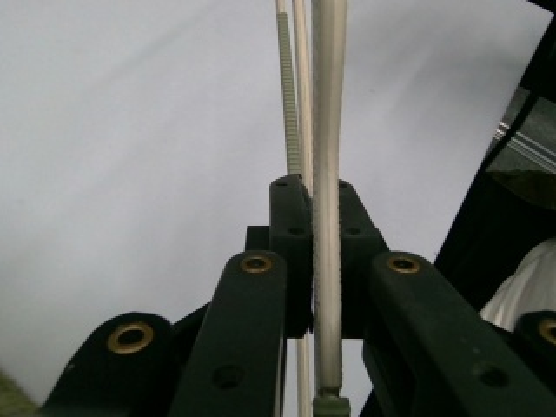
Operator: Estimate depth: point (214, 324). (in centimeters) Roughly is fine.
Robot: 6
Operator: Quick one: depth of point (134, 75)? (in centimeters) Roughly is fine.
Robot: 33
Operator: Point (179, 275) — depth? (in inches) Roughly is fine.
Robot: 10
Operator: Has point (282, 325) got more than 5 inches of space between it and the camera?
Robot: No
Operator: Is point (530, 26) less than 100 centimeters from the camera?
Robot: Yes
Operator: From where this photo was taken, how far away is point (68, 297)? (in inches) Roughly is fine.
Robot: 9
